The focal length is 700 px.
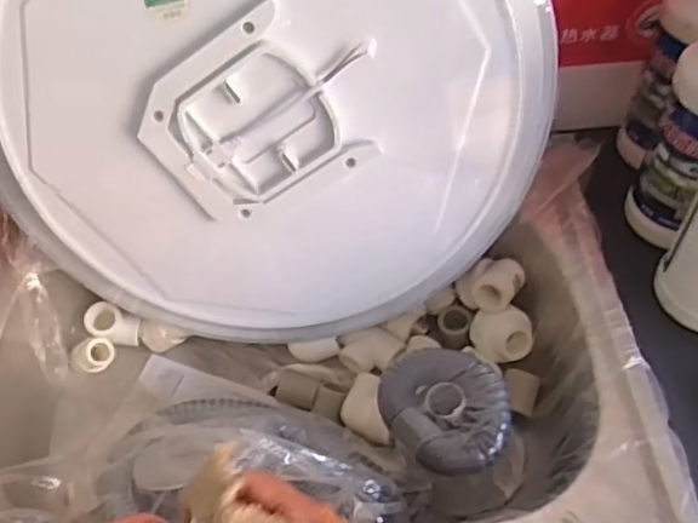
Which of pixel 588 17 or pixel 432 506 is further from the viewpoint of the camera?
pixel 588 17

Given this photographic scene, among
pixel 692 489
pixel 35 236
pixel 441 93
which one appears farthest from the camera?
pixel 35 236

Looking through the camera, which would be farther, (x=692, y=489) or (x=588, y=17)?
(x=588, y=17)

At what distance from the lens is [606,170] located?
69.7 cm

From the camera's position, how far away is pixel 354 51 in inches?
19.41

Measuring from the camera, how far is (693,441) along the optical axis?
50.0 centimetres

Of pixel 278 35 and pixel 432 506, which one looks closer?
pixel 278 35

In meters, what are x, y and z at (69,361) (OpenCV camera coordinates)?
(-0.264, 0.094, 0.660)

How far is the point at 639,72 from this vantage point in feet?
2.070

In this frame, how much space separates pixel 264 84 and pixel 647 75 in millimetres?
345

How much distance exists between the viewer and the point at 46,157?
0.537 metres

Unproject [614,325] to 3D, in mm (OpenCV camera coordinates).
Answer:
(211, 50, 554)

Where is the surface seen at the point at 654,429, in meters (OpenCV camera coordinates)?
(0.216, 0.119, 0.493)

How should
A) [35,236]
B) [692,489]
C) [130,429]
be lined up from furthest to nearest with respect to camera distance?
[130,429], [35,236], [692,489]

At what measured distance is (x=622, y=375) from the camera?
0.517m

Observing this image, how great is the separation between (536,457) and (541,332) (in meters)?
0.109

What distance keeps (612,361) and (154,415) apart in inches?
15.63

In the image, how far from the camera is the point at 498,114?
537 mm

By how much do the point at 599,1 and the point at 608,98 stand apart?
0.089 metres

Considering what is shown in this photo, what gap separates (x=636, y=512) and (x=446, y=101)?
0.317 m

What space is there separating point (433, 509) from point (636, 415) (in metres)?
0.191

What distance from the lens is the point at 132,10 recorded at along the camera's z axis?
474 mm

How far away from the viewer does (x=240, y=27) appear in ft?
1.589
